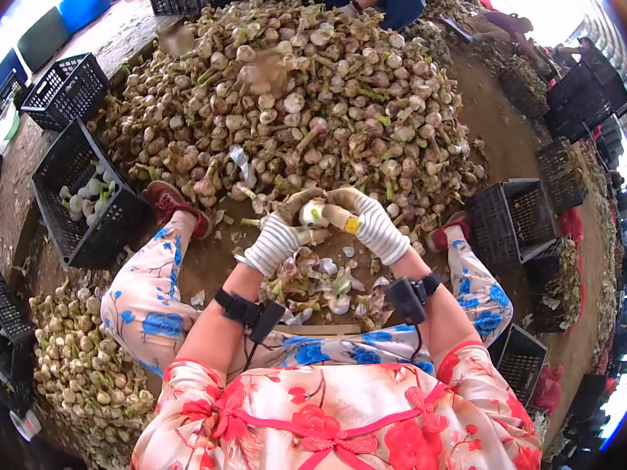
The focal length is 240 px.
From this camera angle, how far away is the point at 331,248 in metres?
0.728

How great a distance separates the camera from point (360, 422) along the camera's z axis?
17.7 centimetres

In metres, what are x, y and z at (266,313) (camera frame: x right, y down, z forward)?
(-0.068, 0.116, 0.338)

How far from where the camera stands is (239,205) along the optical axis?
0.688 m

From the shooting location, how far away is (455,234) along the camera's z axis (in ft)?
2.191

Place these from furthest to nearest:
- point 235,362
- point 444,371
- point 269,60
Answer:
point 269,60
point 235,362
point 444,371

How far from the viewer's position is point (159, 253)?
422 mm

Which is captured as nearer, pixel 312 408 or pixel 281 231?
pixel 312 408

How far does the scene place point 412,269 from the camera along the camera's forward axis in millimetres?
323

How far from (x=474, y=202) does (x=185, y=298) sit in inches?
38.91

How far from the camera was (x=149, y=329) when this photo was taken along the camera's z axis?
278 millimetres

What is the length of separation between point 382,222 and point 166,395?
36.6cm

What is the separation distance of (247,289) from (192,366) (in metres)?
0.135

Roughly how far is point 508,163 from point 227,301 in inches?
46.85

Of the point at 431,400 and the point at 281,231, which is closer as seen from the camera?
the point at 431,400

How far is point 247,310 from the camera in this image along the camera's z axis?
0.320 metres

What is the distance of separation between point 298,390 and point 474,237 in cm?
78.7

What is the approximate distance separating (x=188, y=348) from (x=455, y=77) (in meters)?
1.505

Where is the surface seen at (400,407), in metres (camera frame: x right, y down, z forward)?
(0.088, 0.173, 0.184)

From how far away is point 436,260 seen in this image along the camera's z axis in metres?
0.774

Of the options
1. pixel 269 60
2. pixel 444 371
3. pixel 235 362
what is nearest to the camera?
pixel 444 371

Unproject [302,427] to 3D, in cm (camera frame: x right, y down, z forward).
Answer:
(-0.8, 17.8, 17.1)

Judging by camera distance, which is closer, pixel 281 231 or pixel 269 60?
pixel 281 231
